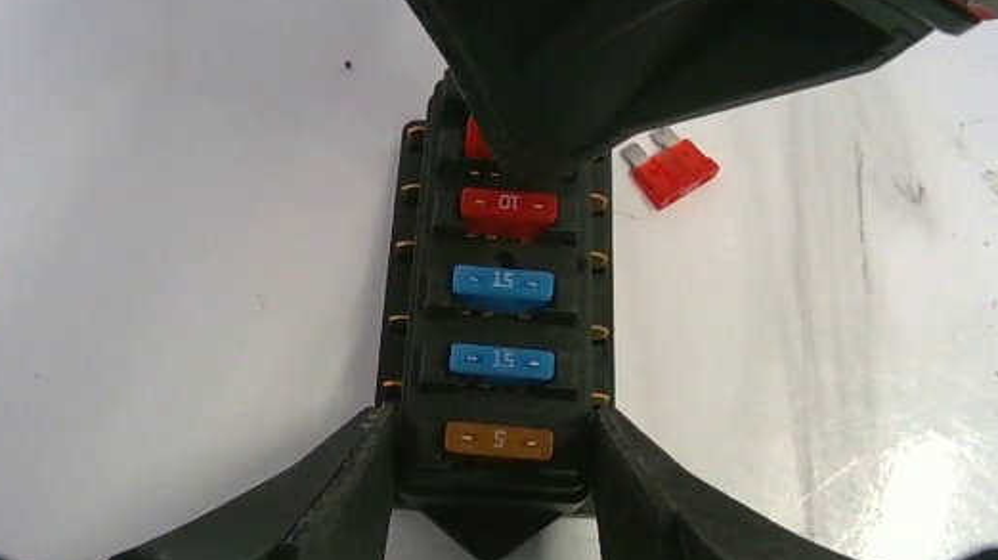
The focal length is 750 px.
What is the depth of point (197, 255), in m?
0.182
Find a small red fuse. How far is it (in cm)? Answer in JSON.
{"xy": [677, 171], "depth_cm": 18.7}
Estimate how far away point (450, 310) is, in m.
0.149
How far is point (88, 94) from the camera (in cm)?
19.5
